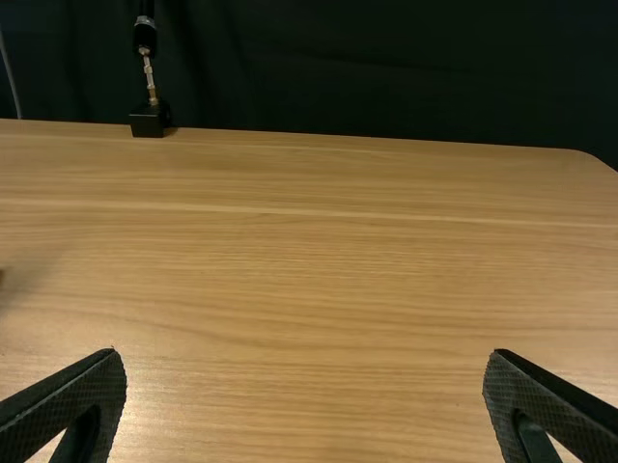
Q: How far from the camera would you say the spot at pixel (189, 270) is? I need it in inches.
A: Roughly 13.1 in from the viewpoint.
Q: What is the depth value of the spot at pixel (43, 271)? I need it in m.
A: That's 0.322 m.
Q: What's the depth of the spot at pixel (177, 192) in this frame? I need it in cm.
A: 43.9 cm.
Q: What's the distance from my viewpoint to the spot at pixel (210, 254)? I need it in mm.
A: It's about 353 mm away.
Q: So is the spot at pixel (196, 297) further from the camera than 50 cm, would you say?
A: No
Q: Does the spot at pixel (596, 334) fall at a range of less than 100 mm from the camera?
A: No
